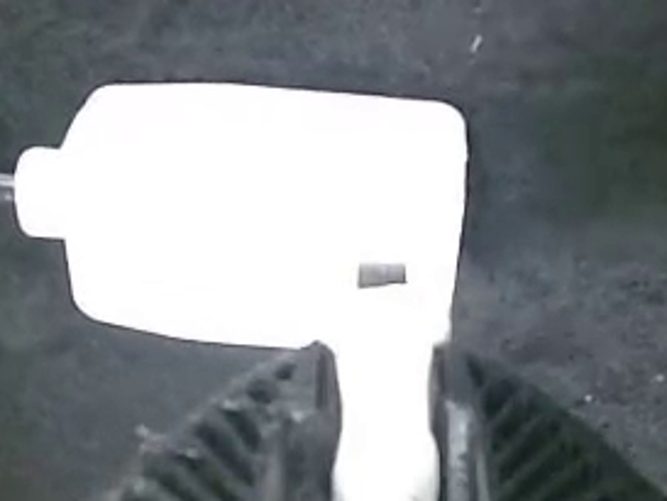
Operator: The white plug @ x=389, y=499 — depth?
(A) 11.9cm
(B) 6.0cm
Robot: A
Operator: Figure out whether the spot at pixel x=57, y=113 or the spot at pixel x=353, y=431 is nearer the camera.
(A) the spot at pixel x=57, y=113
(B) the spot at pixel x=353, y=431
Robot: B
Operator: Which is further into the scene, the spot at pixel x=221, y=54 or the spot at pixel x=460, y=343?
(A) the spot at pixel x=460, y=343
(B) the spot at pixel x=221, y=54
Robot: A
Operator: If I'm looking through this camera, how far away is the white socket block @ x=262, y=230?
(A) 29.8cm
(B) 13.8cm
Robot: B
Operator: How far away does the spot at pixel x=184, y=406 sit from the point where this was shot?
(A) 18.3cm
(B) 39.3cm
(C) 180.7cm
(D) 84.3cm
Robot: A
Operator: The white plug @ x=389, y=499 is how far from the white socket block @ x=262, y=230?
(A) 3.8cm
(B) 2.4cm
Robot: A
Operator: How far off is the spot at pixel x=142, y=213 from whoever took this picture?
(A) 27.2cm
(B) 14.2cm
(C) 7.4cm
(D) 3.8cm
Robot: B
